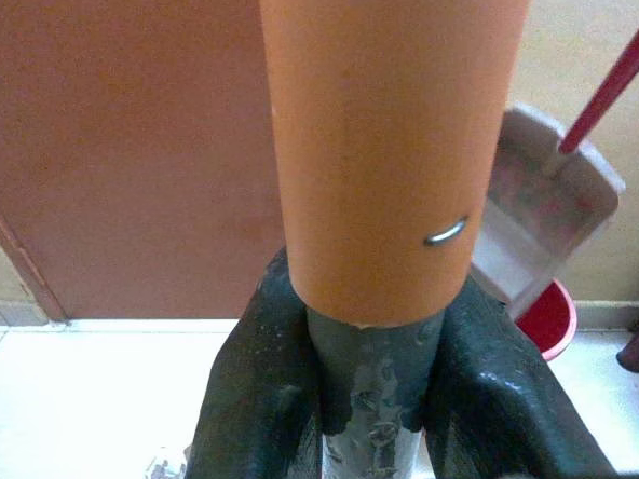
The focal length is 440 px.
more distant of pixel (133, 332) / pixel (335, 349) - Pixel (133, 332).
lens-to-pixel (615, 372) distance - 87.1cm.
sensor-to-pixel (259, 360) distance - 6.1cm.
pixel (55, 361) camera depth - 90.6cm.
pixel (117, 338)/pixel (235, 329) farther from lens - Pixel (117, 338).
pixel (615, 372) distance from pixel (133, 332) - 99.9cm.
